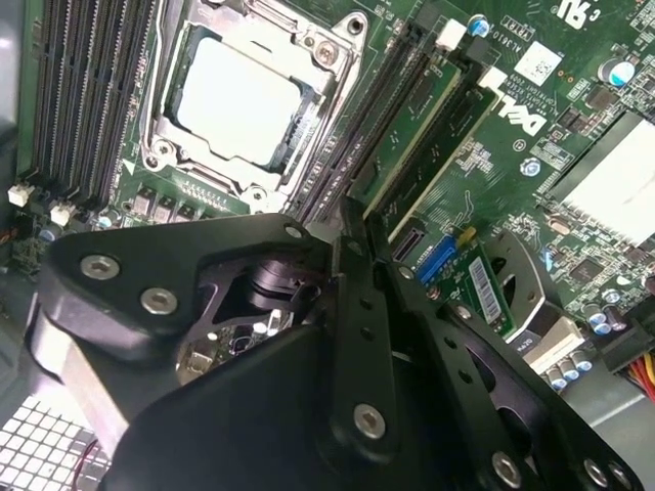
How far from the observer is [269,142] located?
17.2cm

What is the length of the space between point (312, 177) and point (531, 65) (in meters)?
0.097

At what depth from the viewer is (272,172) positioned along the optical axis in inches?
7.11

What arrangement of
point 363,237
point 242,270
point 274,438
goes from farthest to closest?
point 363,237 → point 242,270 → point 274,438

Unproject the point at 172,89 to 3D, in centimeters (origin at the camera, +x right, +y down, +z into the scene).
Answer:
(-6.4, -6.3, 16.7)

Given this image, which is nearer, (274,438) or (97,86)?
(274,438)

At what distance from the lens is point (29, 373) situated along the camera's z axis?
79 mm

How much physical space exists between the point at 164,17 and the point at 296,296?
0.393 ft

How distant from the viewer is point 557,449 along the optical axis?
3.30 inches

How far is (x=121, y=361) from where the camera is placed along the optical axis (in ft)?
0.222

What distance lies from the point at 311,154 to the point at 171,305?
0.390 ft

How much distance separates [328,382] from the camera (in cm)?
7.0

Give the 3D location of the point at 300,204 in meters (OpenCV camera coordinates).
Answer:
(-0.012, -0.018, 0.193)

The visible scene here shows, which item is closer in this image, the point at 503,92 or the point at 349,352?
the point at 349,352

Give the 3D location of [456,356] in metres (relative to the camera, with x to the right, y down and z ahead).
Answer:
(0.029, 0.026, 0.090)

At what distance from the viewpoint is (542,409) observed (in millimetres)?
93

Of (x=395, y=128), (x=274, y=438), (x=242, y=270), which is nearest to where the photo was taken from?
(x=274, y=438)

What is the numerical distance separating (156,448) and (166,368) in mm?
19

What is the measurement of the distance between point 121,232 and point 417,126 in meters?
0.110

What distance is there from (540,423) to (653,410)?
159mm

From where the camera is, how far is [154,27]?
15.5 cm

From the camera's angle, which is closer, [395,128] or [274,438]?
[274,438]

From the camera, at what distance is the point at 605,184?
162mm
